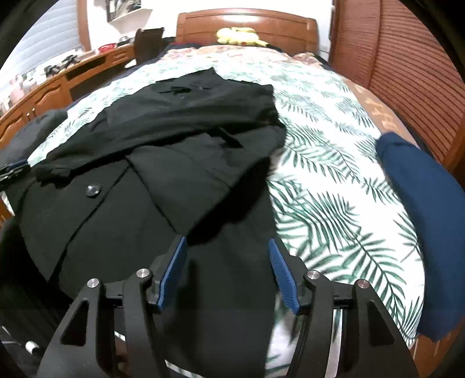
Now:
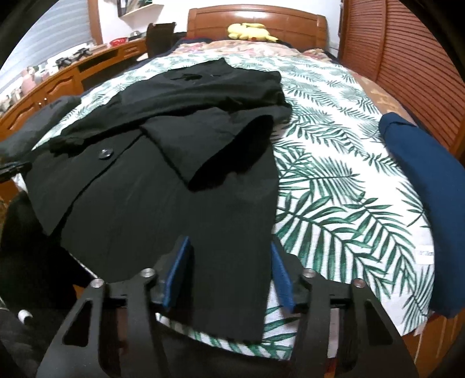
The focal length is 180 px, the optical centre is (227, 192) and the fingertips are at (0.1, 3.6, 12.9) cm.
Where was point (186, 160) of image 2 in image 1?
[178, 213]
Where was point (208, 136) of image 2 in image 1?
[201, 182]
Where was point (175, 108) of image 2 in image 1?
[164, 135]
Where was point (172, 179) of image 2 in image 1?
[166, 230]
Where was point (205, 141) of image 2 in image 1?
[199, 189]
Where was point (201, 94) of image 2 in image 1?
[191, 117]
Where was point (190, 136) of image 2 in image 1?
[181, 180]
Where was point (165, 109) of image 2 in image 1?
[153, 137]
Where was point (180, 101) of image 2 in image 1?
[169, 127]
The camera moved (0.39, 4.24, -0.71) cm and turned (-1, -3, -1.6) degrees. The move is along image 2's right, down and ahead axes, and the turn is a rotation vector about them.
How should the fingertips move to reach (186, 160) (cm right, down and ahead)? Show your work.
Same point in image 1: (178, 213)
Lens distortion: small
Without the rotation = (178, 213) rotated by (1, 3, 1.6) degrees = (188, 208)
Parallax in y = 208 − 160 = 48 px
Pixels from centre = 208 − 192 = 16 px
Depth = (focal length × move down − pixels from centre × move ahead) ÷ parallax = (180 × 4.24 − 16 × (-0.71)) ÷ 48 = (763.2 − (-11.36)) ÷ 48 = 774.56 ÷ 48 = 16.1 cm
Right of the camera = (x − centre x) × depth ÷ focal length = (186 − 227) × 16.1 ÷ 180 = -3.7 cm
Down from the camera = (y − centre y) × depth ÷ focal length = (160 − 192) × 16.1 ÷ 180 = -2.9 cm
From the fingertips = (right, down, depth) − fingertips = (-3.7, -2.9, 16.1) − (0.1, 3.6, 12.9) = (-3.8, -6.5, 3.2) cm
Between the fingers? no
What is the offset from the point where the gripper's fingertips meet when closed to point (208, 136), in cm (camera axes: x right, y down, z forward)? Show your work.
Same point in image 1: (201, 182)
Lens distortion: small
Without the rotation = (201, 182) rotated by (1, 3, 1.6) degrees = (211, 178)
Parallax in y = 178 − 136 = 42 px
Pixels from centre = 178 − 192 = -14 px
Depth = (focal length × move down − pixels from centre × move ahead) ÷ parallax = (180 × 4.24 − (-14) × (-0.71)) ÷ 42 = (763.2 − 9.94) ÷ 42 = 753.26 ÷ 42 = 17.9 cm
Right of the camera ≈ -2.0 cm
Down from the camera ≈ -5.8 cm
From the fingertips = (right, down, depth) − fingertips = (-2.0, -5.8, 17.9) − (0.1, 3.6, 12.9) = (-2.1, -9.4, 5.0) cm
Between the fingers? no
